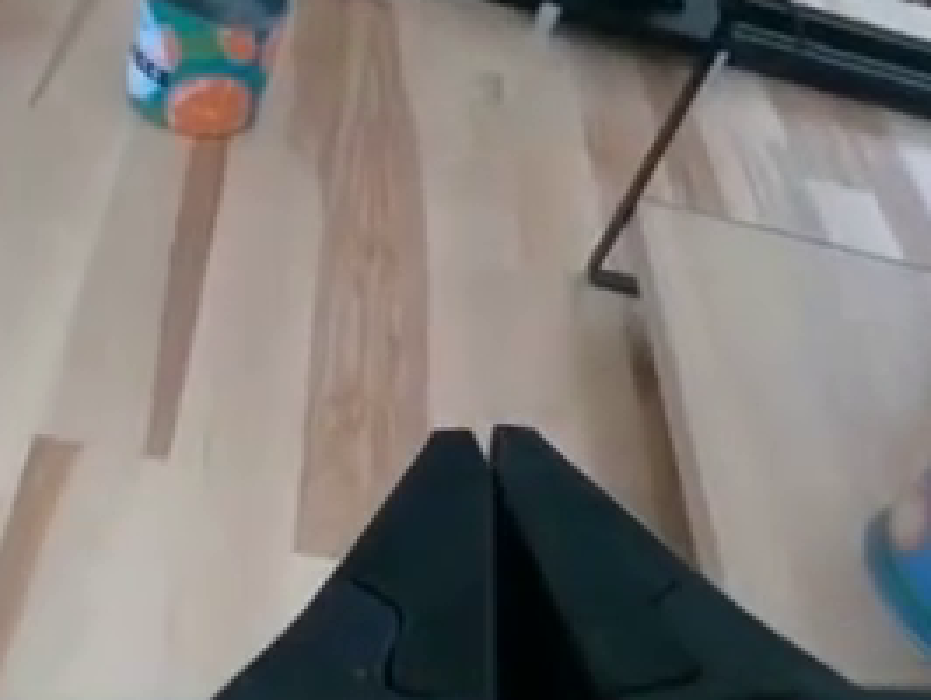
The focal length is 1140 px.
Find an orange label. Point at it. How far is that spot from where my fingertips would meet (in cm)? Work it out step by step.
Where the fingertips would meet: at (463, 486), depth ≈ 10.9 cm
Orange label: at (211, 40), depth ≈ 47.1 cm
Forward = object depth − fingertip depth = 47.1 − 10.9 = 36.2 cm
Right of the fingertips ≈ -6.9 cm
Down from the fingertips ≈ -12.3 cm
Total distance = √(forward² + right² + down²) = √(36.2² + (-6.9)² + (-12.3)²) = 38.9 cm
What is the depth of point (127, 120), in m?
0.499
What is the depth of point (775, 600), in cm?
34.2
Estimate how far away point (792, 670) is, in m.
0.062
